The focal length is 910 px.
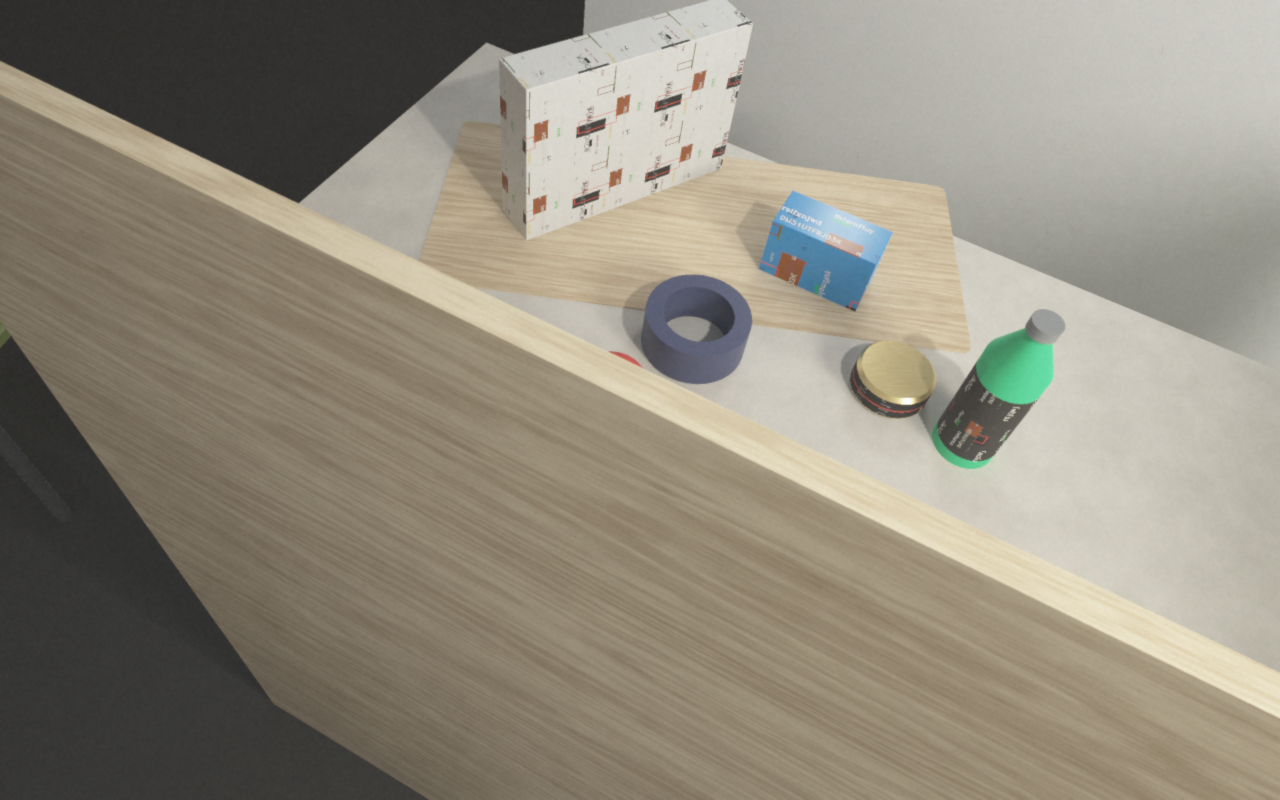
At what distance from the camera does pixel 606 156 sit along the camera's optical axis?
1032mm

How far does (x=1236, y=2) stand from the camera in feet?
3.597

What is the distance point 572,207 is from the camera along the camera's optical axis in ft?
3.490

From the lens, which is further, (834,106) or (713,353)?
(834,106)

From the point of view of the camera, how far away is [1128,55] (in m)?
1.194

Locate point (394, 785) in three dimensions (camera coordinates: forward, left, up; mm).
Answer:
(1578, 425, -667)

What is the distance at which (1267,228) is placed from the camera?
1.267 m

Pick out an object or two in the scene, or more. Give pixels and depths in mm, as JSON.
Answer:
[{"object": "box", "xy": [824, 250], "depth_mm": 1005}]

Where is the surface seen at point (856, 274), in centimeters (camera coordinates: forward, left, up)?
(100.8, -23.9, 13.9)

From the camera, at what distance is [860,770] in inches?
23.46

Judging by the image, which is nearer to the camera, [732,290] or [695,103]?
[732,290]

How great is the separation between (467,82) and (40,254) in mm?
699

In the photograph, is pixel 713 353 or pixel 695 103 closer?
pixel 713 353

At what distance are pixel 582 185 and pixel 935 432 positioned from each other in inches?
18.74

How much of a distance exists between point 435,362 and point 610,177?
0.635 m

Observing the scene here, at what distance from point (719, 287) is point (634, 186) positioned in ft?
0.659

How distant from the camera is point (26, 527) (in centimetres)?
178.2

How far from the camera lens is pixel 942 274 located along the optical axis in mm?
1100
